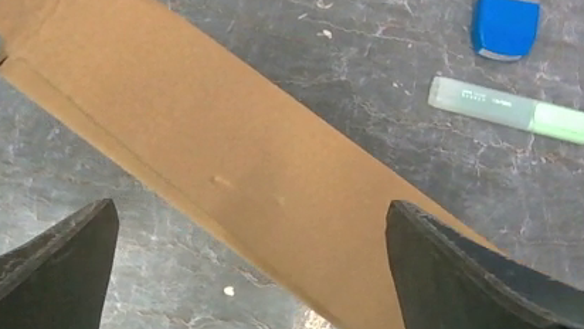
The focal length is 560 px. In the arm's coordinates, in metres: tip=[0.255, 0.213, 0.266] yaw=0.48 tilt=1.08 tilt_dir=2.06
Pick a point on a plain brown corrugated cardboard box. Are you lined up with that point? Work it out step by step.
Plain brown corrugated cardboard box: at (115, 64)
Going straight down, the gripper lands at: (256, 225)
Offset right in the image ≈ -0.054 m
Offset up in the image ≈ 0.062 m
Image right, in the arm's axes = (cos(yaw), sin(yaw)) = (cos(0.48), sin(0.48)) = (0.887, 0.462)
Image up, in the arm's axes = (-sin(yaw), cos(yaw)) = (-0.462, 0.887)
Move = offset right × image right + offset up × image up = -0.054 × (0.887, 0.462) + 0.062 × (-0.462, 0.887) = (-0.077, 0.030) m
Goal = tip + move = (0.255, 0.213) + (-0.077, 0.030) = (0.178, 0.243) m
Length of the move = √((-0.077)² + 0.030²) = 0.083 m
Lined up (within 0.02 m)? 0.083 ≥ 0.02, so no
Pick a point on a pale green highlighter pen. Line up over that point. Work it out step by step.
Pale green highlighter pen: at (535, 116)
Going straight down, the gripper lands at: (256, 225)
Offset right in the image ≈ 0.194 m
Offset up in the image ≈ 0.083 m
Image right, in the arm's axes = (cos(yaw), sin(yaw)) = (cos(0.48), sin(0.48)) = (0.887, 0.462)
Image up, in the arm's axes = (-sin(yaw), cos(yaw)) = (-0.462, 0.887)
Move = offset right × image right + offset up × image up = 0.194 × (0.887, 0.462) + 0.083 × (-0.462, 0.887) = (0.134, 0.163) m
Goal = tip + move = (0.255, 0.213) + (0.134, 0.163) = (0.389, 0.376) m
Length of the move = √(0.134² + 0.163²) = 0.211 m
Lined up before moving (within 0.02 m)? 0.211 ≥ 0.02, so no
